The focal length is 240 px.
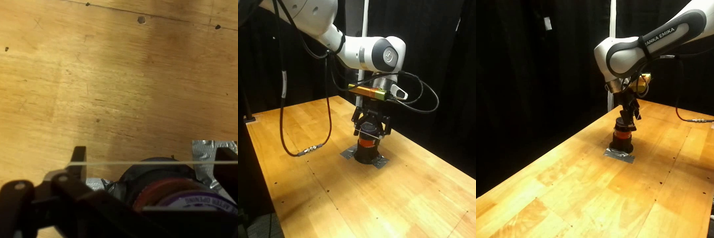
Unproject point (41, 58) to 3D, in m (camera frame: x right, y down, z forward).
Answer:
(-0.094, -0.073, 0.290)

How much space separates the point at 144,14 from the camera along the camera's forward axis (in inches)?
11.73

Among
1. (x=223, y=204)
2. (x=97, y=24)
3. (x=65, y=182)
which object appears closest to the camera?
(x=65, y=182)

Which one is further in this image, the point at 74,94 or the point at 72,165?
the point at 74,94

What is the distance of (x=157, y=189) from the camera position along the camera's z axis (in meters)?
0.18

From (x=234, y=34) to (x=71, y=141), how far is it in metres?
0.23

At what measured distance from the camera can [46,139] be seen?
0.905ft

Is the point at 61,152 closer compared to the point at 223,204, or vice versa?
the point at 223,204

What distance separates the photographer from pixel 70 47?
29.2 centimetres

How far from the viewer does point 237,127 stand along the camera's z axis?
0.28 m

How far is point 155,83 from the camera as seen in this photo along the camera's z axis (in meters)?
0.29

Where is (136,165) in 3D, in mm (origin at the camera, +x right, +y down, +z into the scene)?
(19, 52, 271)

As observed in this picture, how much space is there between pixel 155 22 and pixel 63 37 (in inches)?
4.45

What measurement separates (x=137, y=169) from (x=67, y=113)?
10.2 centimetres

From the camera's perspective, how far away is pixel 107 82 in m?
0.29

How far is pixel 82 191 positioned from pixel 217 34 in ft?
0.88

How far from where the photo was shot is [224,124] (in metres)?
0.28

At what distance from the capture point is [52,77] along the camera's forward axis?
0.940ft

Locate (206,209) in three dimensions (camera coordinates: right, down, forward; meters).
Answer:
(0.035, 0.036, 0.099)

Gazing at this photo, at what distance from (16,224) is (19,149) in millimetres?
207

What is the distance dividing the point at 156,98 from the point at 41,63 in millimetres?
144

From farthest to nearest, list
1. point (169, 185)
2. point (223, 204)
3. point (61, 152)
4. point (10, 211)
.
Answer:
point (61, 152), point (169, 185), point (223, 204), point (10, 211)

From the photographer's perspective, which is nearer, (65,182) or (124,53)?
(65,182)
